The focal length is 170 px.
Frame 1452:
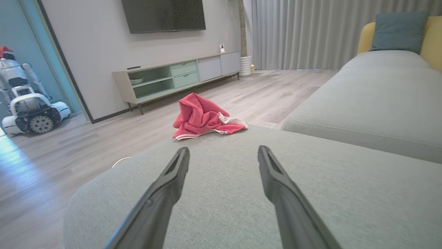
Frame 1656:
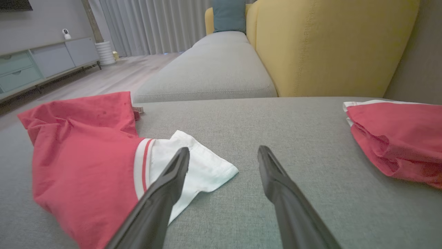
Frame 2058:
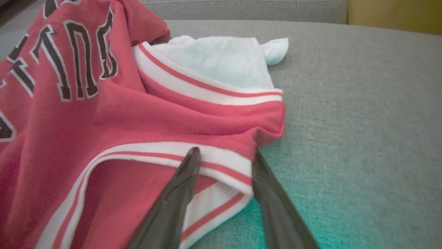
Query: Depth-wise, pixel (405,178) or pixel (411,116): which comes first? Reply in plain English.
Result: Pixel (405,178), by the look of it.
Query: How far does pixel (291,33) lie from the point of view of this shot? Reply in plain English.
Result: The depth is 0.6 feet.
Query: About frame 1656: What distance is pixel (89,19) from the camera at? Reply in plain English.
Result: Depth: 8.8 feet.
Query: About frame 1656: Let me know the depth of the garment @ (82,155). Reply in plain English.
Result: Close to 0.7 feet.
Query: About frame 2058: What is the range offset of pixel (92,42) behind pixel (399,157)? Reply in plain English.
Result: 0.2 feet.
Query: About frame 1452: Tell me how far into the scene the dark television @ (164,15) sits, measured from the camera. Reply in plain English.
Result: Approximately 7.1 feet.
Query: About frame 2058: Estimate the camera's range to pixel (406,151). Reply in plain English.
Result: Roughly 0.3 feet from the viewpoint.
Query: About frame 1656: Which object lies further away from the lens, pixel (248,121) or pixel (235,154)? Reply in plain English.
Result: Farther: pixel (248,121)
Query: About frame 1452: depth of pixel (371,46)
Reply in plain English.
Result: It's 6.3 feet away.
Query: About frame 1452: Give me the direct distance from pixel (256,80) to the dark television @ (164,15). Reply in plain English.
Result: That's roughly 5.5 feet.
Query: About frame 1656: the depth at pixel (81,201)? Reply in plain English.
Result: Looks like 0.5 feet.
